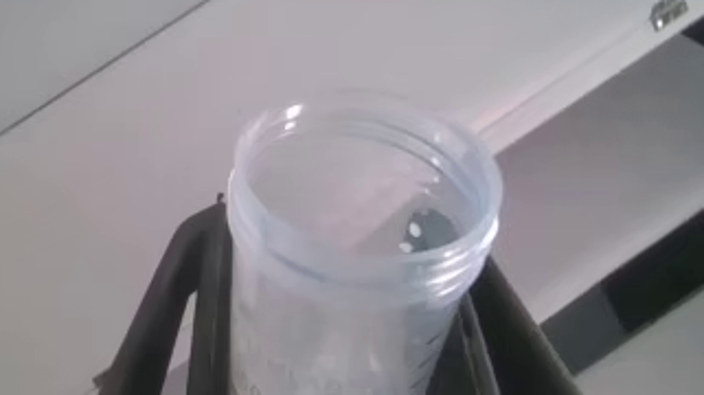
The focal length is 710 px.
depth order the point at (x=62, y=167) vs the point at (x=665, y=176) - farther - The point at (x=665, y=176)
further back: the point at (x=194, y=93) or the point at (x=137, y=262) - The point at (x=194, y=93)
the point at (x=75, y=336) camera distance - 70.1 centimeters
